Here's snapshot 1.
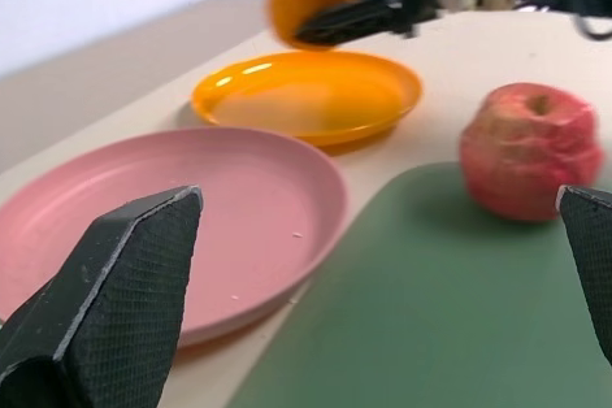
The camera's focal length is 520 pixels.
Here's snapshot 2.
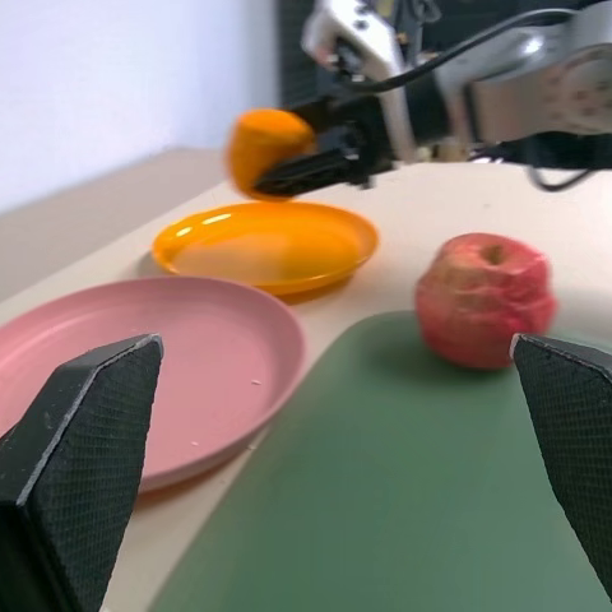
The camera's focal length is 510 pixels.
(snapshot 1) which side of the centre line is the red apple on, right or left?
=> Right.
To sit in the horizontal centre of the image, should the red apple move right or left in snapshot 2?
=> Left.
